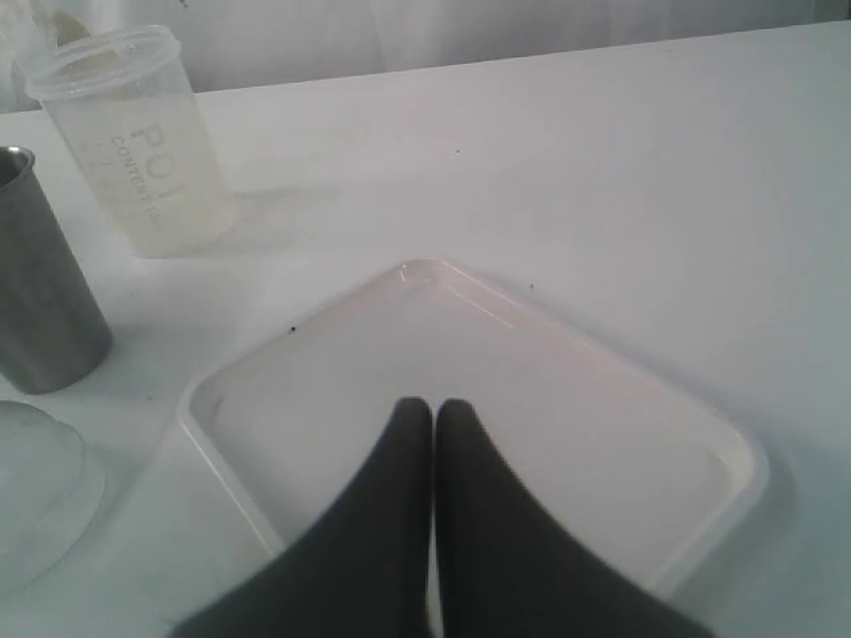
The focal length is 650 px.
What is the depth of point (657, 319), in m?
0.358
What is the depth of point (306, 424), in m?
0.336
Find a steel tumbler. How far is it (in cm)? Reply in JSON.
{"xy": [40, 294], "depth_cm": 35.5}
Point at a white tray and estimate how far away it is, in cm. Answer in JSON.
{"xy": [738, 459], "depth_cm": 27.9}
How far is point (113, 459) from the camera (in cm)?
34.0
